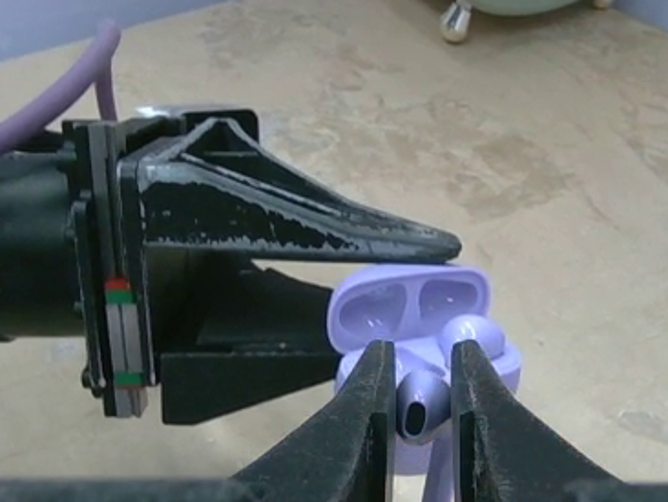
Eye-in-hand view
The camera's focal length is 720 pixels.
Guess how far the point at (227, 192) is from the lens.
Answer:
~18.1cm
Check whether the distance from the camera to the open lavender charging case at (409, 311) is below 30cm.
Answer:
yes
How far is the lavender earbud at (422, 413) from me, looking through this camera?
Answer:
~14.7cm
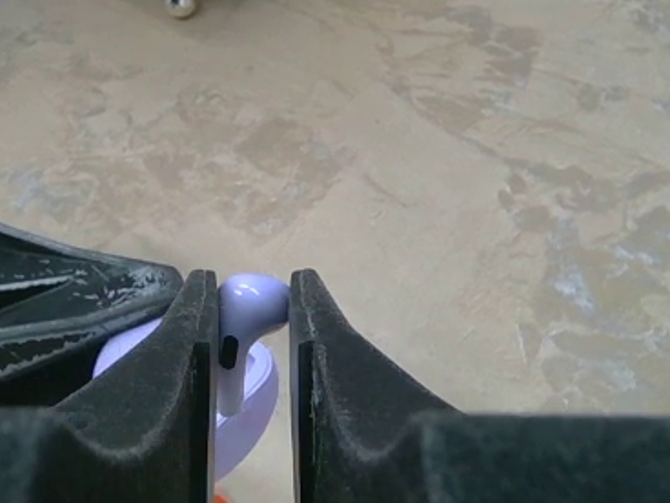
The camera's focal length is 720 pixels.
Guess how far the lavender earbud at (250, 303) is from the lens.
Answer:
~13.5cm
Check whether the distance from the camera to the point at (612, 221) is below 70cm.
Answer:
yes
How far is the point at (488, 312) from me, looking through this camera?
Answer:
~35.0cm
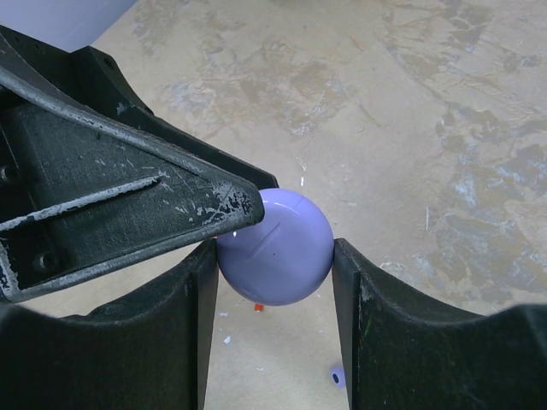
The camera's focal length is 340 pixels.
Guess how far the lavender charging case at (275, 248) is from the lens.
Answer:
~13.2cm
Check whether the distance from the camera to the point at (264, 99) is below 70cm.
Answer:
yes
How far is the point at (503, 164) from me, looking through this camera?
Answer:
~27.0cm
